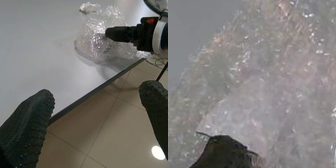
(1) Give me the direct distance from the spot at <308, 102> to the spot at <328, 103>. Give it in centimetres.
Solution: 0.7
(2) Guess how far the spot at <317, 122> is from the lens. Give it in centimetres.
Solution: 10.5
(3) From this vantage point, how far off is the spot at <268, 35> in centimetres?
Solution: 14.6
